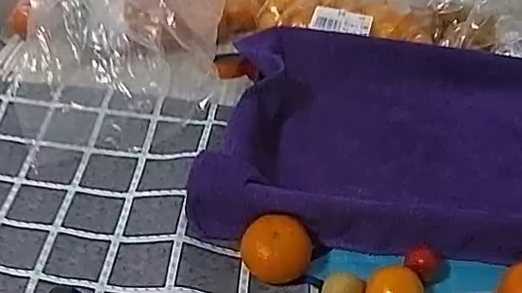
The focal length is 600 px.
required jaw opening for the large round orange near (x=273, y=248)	4.1 cm.
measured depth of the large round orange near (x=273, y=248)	33.5 cm.
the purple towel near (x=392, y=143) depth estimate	45.5 cm.
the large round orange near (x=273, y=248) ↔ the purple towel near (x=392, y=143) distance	15.2 cm.
